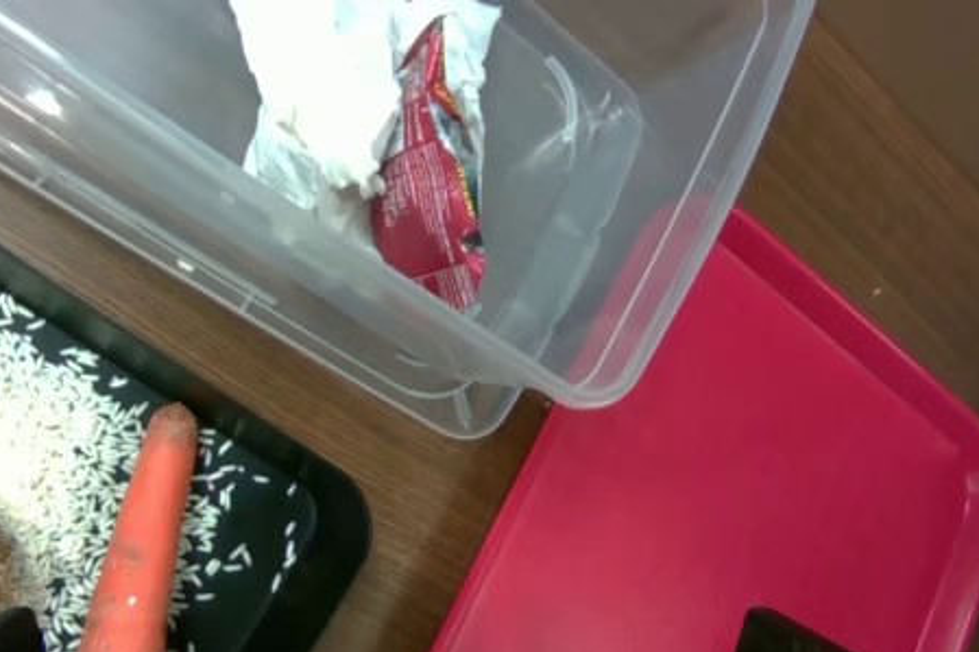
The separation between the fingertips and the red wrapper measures 0.180 m.
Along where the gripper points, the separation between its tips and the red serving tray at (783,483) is 0.241 m.
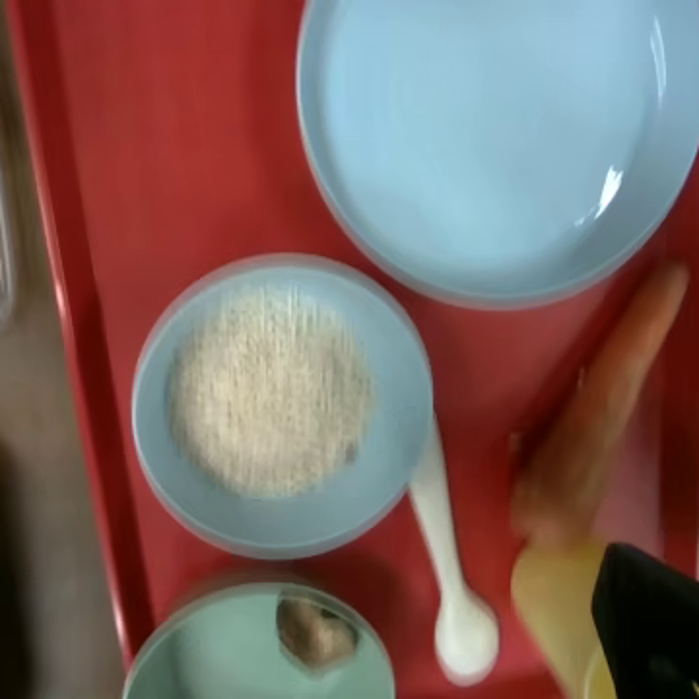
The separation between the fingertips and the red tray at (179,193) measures 0.210 m.
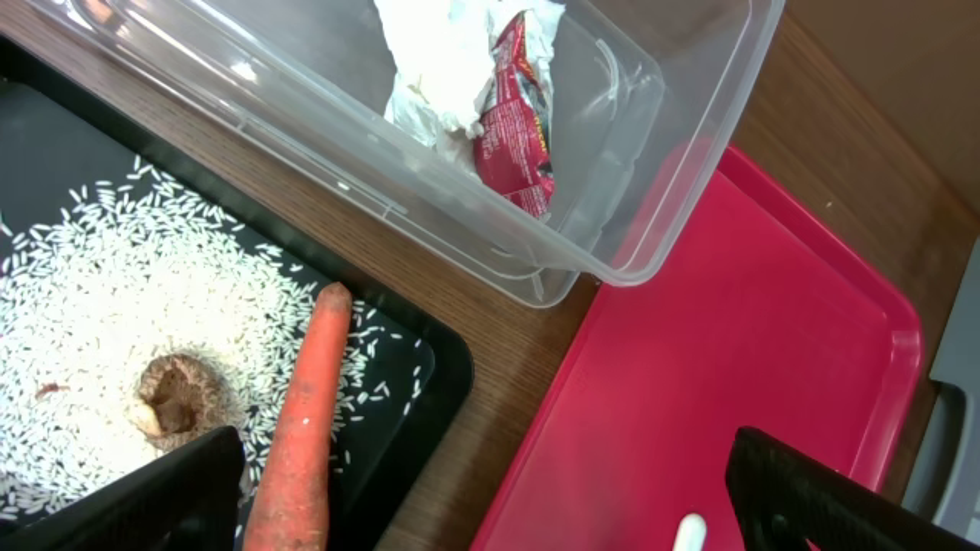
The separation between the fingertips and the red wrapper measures 0.181 m.
